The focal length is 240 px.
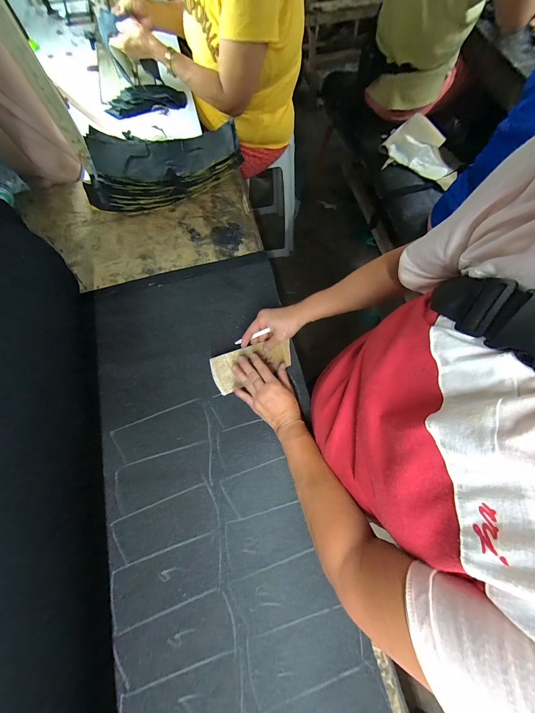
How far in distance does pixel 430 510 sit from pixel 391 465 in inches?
1.53

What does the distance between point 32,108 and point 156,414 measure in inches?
28.03

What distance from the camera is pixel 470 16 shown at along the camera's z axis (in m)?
0.765

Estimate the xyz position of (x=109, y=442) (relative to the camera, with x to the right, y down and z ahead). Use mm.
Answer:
(-292, 158, 447)

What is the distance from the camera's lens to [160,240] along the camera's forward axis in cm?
58.3

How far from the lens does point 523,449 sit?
0.122 metres

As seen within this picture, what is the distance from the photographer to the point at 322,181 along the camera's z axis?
4.685ft

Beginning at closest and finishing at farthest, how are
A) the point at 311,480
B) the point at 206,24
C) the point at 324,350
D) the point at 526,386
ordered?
the point at 526,386 < the point at 311,480 < the point at 206,24 < the point at 324,350

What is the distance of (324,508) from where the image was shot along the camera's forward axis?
0.289 m

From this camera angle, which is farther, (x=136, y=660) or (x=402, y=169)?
(x=402, y=169)

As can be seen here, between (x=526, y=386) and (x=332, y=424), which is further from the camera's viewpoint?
(x=332, y=424)

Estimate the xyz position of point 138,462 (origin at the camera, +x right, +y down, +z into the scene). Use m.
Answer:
(-0.230, 0.188, 0.432)

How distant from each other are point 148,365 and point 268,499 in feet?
1.114

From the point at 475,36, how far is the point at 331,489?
1.489 metres

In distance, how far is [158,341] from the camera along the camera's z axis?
50.7 cm

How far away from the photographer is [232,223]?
597 mm

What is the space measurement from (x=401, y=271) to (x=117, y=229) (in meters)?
0.642

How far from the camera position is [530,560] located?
118mm

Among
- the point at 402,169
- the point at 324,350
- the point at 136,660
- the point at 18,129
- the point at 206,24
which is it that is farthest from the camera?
the point at 324,350

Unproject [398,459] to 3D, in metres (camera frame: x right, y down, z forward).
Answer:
(0.108, 0.085, 0.200)

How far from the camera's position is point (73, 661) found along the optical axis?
41.7 centimetres

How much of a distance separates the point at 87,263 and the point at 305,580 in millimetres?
760

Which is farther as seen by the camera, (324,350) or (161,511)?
(324,350)
